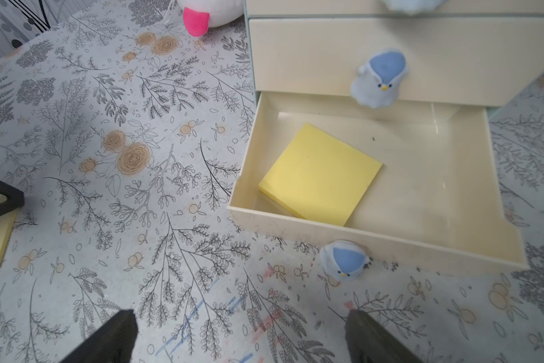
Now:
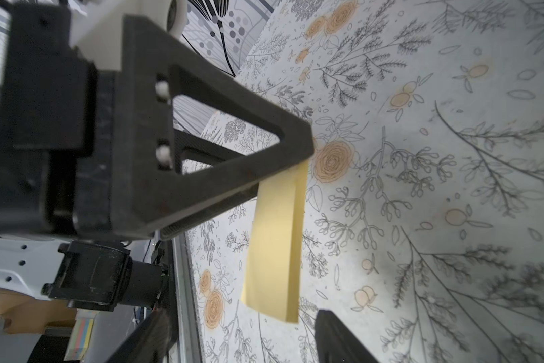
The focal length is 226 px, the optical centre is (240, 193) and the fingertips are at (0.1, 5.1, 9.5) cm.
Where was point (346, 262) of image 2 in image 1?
[128, 237]
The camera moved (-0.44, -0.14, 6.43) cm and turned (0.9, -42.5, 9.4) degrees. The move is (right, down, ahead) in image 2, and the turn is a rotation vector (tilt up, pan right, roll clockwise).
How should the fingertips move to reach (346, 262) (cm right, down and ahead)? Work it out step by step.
Same point in image 1: (128, 237)
Lens distortion: small
Corrected for the turn = (128, 237) rotated by (-0.9, 42.5, -9.4) degrees = (313, 241)
Shift in x = 313 - 346 = -33 px
Pixels from centre = 313 - 240 = 73 px
Depth = (focal length * move right - pixels from centre * move ahead) / shift = (226 * (-0.44) - 73 * 6.43) / (-33) = (-99.44 - 469.39) / (-33) = -568.83 / (-33) = 17.2 cm
Right of the camera: about 8.1 cm
Down from the camera: about 4.9 cm
From the fingertips = (right, down, depth) - fingertips = (8.1, 4.9, 17.2) - (0.1, 5.1, 9.5) = (8.0, -0.2, 7.7) cm
Between the fingers? no
